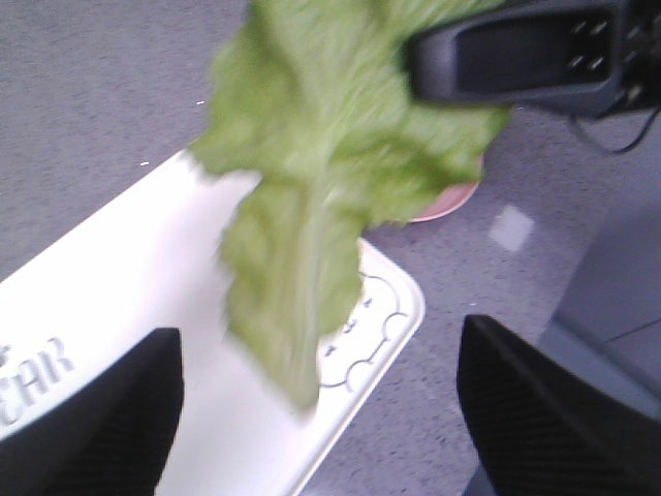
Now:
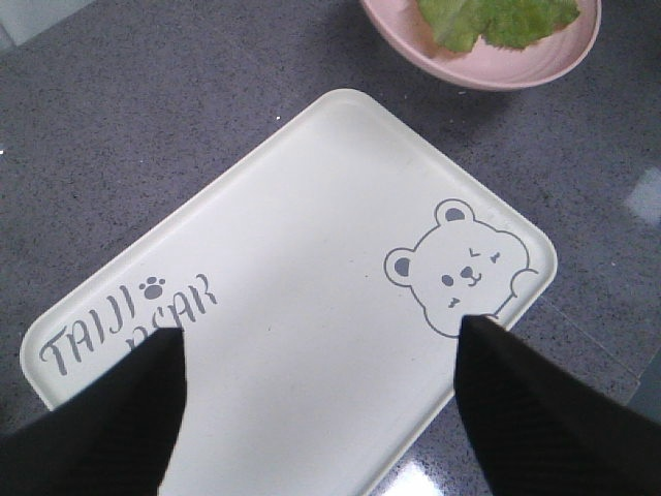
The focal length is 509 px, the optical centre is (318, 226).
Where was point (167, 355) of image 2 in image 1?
on the gripper
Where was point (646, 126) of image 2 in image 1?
[495, 175]
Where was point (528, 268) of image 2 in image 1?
[398, 311]
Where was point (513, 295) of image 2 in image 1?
[386, 338]
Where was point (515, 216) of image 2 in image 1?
[385, 262]
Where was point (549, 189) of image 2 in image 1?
[416, 237]
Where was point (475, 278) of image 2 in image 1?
[350, 324]
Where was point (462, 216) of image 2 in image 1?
hidden
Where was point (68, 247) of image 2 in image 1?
out of view
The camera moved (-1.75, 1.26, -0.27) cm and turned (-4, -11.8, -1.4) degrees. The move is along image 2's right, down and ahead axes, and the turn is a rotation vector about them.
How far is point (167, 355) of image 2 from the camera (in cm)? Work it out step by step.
Same point in image 1: it moves with the camera, so can't triangulate
Estimated depth ≈ 10.5 cm
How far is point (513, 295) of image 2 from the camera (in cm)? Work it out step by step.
Same point in image 1: (386, 338)
Lens distortion: small
Without the rotation = (386, 338) rotated by (4, 11.8, 1.4) degrees = (493, 309)
Shift in x = 493 - 513 = -20 px
Pixels from centre = 493 - 318 = 175 px
Depth = (focal length * move right - pixels from centre * move ahead) / shift = (509 * (-1.75) - 175 * (-0.27)) / (-20) = (-890.75 - (-47.25)) / (-20) = -843.5 / (-20) = 42.2 cm
